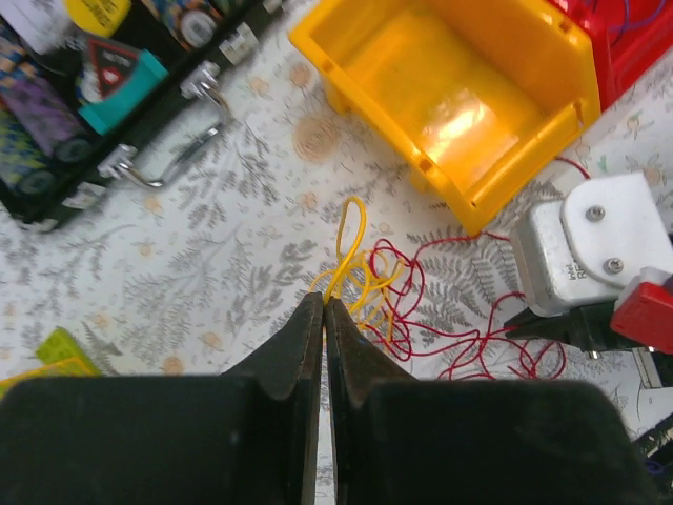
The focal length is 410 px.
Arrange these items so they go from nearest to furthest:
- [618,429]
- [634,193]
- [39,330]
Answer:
[618,429] < [634,193] < [39,330]

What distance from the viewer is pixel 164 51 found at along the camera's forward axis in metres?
0.344

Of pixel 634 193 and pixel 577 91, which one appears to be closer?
pixel 634 193

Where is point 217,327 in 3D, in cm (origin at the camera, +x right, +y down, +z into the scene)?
(-9.5, 6.1, 35.3)

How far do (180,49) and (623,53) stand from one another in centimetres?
32.4

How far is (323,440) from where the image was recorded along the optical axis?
0.328 ft

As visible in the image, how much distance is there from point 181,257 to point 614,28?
0.357m

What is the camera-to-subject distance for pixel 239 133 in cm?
35.0

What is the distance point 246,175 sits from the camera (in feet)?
1.146

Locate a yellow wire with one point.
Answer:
[349, 247]

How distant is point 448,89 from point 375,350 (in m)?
0.285

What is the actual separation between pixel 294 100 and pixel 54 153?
0.201m

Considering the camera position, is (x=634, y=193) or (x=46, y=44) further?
(x=46, y=44)

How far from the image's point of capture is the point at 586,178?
30.7cm

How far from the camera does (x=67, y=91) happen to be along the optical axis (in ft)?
1.162

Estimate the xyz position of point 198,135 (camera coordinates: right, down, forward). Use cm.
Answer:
(-11.2, -10.5, 35.6)

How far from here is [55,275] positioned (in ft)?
1.242

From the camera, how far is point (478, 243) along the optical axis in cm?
31.9
